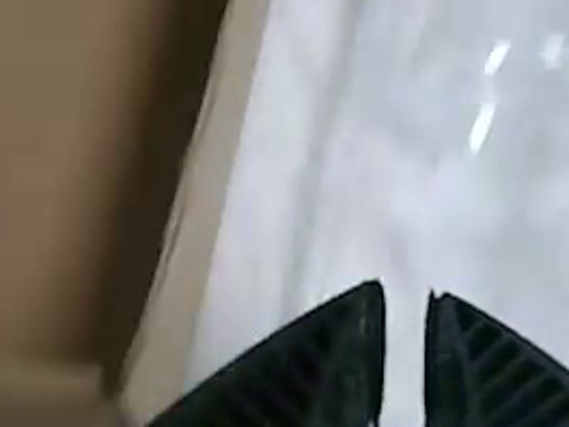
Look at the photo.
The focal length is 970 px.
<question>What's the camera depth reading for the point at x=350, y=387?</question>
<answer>Its depth is about 4.8 in.</answer>
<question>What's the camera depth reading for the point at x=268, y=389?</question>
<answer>Its depth is about 4.5 in.</answer>
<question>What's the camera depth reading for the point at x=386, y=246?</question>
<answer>Its depth is about 8.3 in.</answer>
